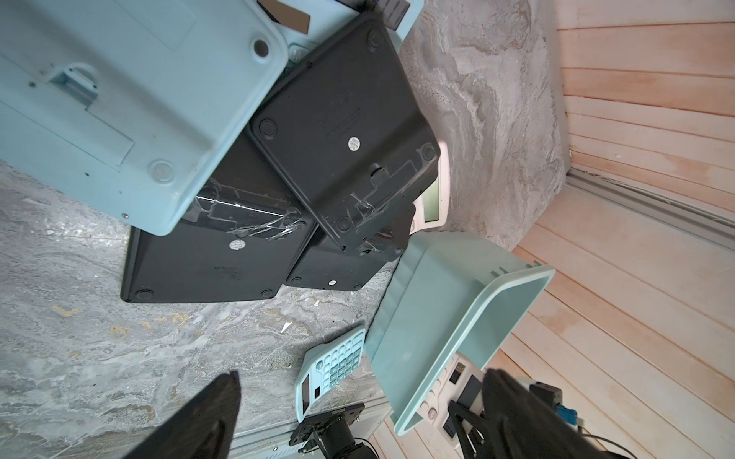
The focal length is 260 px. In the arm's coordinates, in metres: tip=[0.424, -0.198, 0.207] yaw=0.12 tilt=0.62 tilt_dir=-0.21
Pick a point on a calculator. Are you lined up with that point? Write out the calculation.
Calculator: at (330, 359)
Where the gripper would land if it went straight down: (251, 202)
Offset right in the image ≈ 0.053 m
Offset up in the image ≈ -0.298 m
Image right, in the arm's axes = (cos(yaw), sin(yaw)) = (cos(0.12), sin(0.12)) = (0.993, 0.120)
Image up, in the arm's axes = (-sin(yaw), cos(yaw)) = (-0.120, 0.993)
Move = offset right * image right + offset up * image up = 0.053 * (0.993, 0.120) + (-0.298) * (-0.120, 0.993) = (0.088, -0.290) m
New position = tip + move = (0.424, -0.198) + (0.088, -0.290) = (0.512, -0.488) m
Length of the move = sqrt(0.088^2 + (-0.290)^2) = 0.303 m
Lined up (within 0.02 m)? 0.303 >= 0.02, so no
